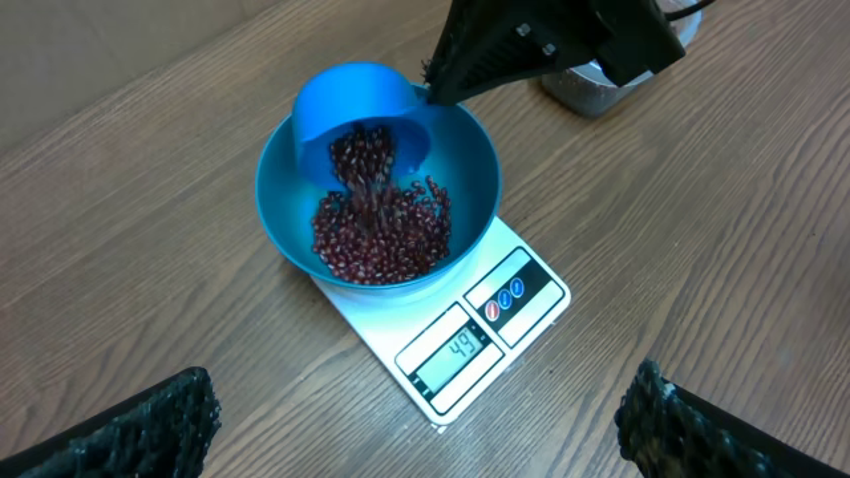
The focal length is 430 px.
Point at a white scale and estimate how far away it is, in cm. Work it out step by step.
Position in the image: (446, 332)
Edges: (378, 356), (520, 238)
Apparent span = sqrt((520 - 378)**2 + (356 - 238)**2) = 185 px
Real span ~ 15.1 cm
Distance from the camera = focal length * real span / apparent span = 430 * 15.1 / 185 = 35.1 cm
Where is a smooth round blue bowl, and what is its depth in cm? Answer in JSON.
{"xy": [461, 161], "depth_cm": 35.0}
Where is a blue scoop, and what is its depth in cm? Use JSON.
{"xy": [359, 92], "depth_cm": 23.7}
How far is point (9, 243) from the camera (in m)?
0.378
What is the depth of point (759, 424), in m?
0.327
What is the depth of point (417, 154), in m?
0.291
